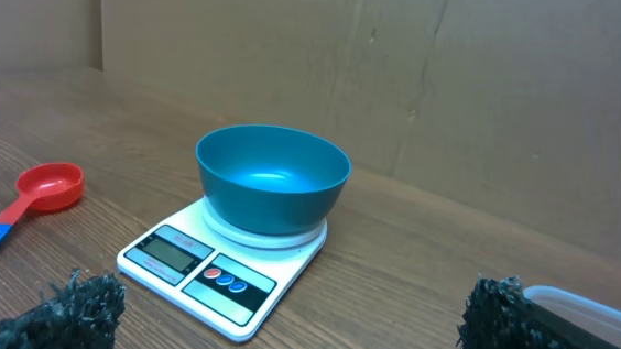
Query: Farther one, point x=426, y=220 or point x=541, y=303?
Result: I think point x=426, y=220.
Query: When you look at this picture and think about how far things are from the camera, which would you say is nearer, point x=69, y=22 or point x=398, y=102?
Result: point x=398, y=102
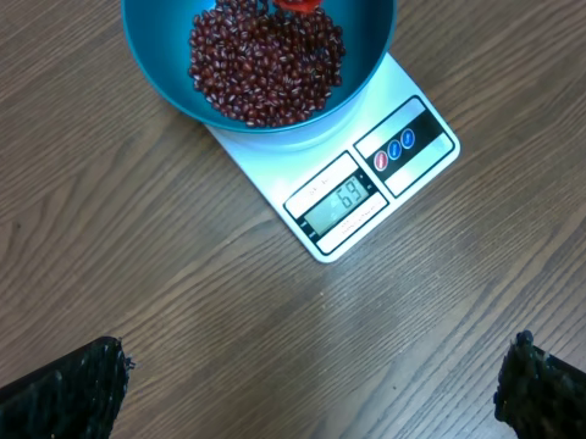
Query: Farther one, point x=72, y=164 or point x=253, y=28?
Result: I think point x=72, y=164.
